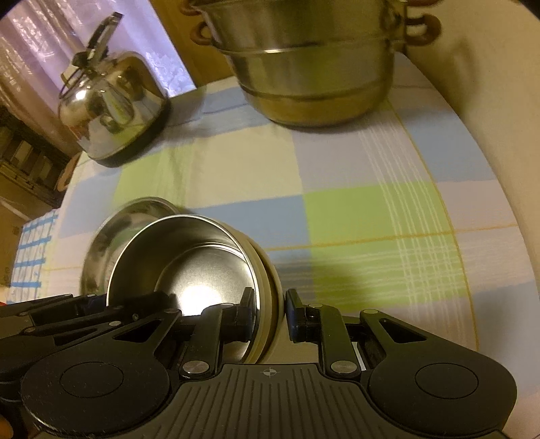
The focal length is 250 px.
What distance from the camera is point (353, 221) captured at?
276 millimetres

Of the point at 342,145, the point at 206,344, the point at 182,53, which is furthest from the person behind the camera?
the point at 182,53

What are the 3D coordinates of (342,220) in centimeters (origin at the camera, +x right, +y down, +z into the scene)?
(8.6, -1.6, 28.1)

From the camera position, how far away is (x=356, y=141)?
1.058 feet

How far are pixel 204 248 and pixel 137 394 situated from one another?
0.132 m

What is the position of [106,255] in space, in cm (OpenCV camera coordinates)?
(-24.8, 3.3, 33.5)

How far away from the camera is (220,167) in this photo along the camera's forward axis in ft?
1.202

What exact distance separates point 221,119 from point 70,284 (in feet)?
1.356

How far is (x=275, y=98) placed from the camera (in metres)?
0.304

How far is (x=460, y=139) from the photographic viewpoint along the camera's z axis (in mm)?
279

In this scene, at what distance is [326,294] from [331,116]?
23.0cm

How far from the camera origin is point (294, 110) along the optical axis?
0.310m

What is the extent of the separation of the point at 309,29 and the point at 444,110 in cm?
27.5

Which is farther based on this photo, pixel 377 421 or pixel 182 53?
pixel 182 53

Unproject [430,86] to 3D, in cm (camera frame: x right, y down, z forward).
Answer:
(30.4, -27.3, 33.7)

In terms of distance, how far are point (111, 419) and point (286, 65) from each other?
1.055 ft

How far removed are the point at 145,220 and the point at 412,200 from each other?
35.6cm

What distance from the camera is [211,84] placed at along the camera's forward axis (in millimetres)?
493

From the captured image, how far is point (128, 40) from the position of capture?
0.366 m

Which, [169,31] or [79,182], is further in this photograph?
[79,182]

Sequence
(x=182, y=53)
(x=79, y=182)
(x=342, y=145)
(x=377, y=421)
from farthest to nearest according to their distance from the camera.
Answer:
(x=79, y=182), (x=182, y=53), (x=342, y=145), (x=377, y=421)

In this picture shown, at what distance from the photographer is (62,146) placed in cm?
154.1

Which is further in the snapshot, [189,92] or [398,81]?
[189,92]
